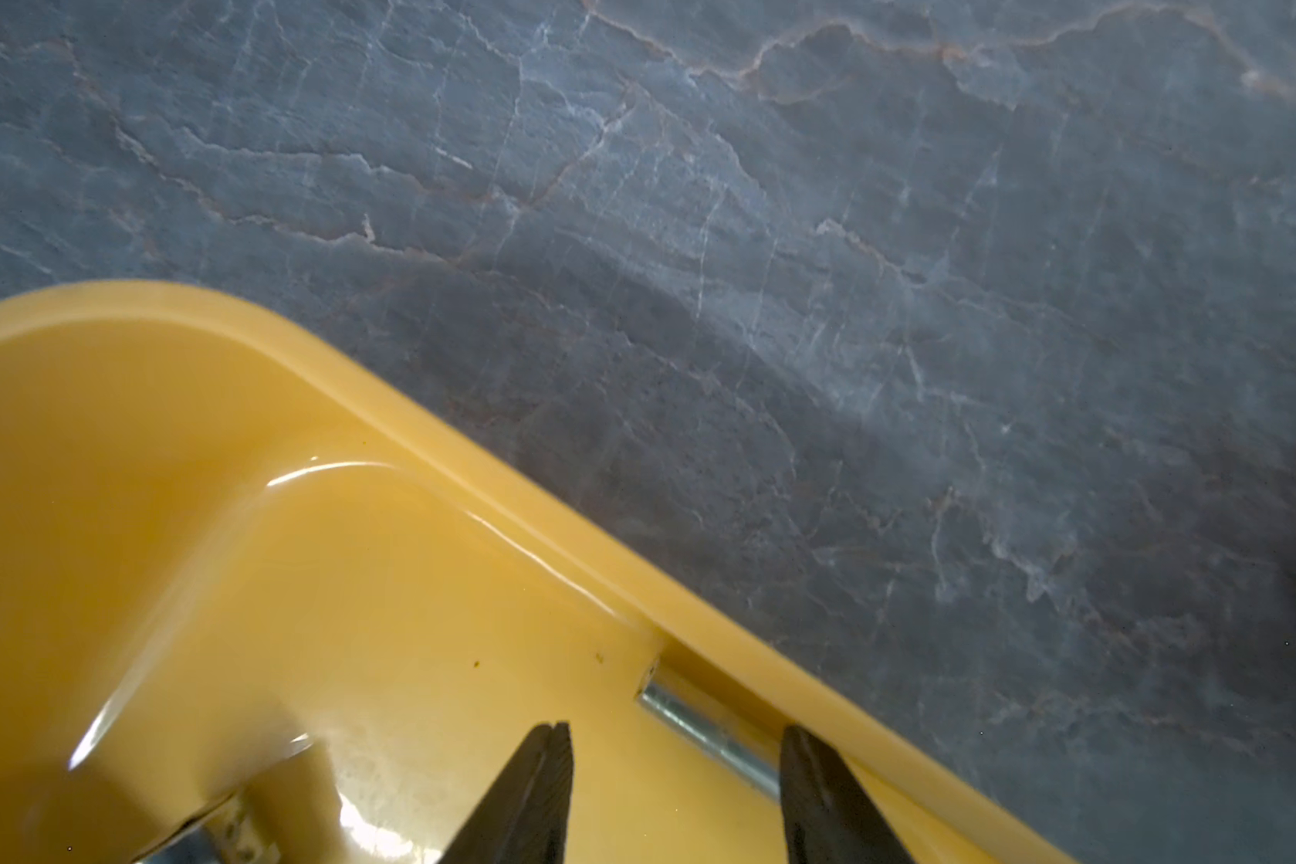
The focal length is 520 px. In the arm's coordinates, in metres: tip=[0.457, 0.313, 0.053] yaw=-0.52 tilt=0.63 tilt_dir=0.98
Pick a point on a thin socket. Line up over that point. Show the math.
Thin socket: pixel (702, 733)
Where the gripper would land: (671, 698)
Offset right in the picture ≈ 0.008 m
Offset up in the picture ≈ -0.007 m
Picture right, in the arm's axes = (cos(yaw), sin(yaw)) = (cos(-0.52), sin(-0.52)) = (0.868, -0.497)
Picture up, in the arm's axes = (-sin(yaw), cos(yaw)) = (0.497, 0.868)
Move = offset right * picture right + offset up * picture up = 0.008 * (0.868, -0.497) + (-0.007) * (0.497, 0.868) = (0.003, -0.010) m
Goal = tip + move = (0.457, 0.313) + (0.003, -0.010) = (0.460, 0.303) m
Distance to move = sqrt(0.003^2 + (-0.010)^2) = 0.010 m
Already lined up (within 0.02 m)? 0.010 < 0.02, so yes
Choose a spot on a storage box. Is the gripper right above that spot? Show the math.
Storage box: pixel (189, 553)
Where the gripper would land: (671, 698)
Offset right in the picture ≈ -0.117 m
Offset up in the picture ≈ 0.032 m
Picture right, in the arm's axes = (cos(yaw), sin(yaw)) = (cos(-0.52), sin(-0.52)) = (0.868, -0.497)
Picture up, in the arm's axes = (-sin(yaw), cos(yaw)) = (0.497, 0.868)
Move = offset right * picture right + offset up * picture up = -0.117 * (0.868, -0.497) + 0.032 * (0.497, 0.868) = (-0.086, 0.086) m
Goal = tip + move = (0.457, 0.313) + (-0.086, 0.086) = (0.371, 0.399) m
Distance to move = sqrt((-0.086)^2 + 0.086^2) = 0.122 m
Lined up (within 0.02 m)? 0.122 >= 0.02, so no
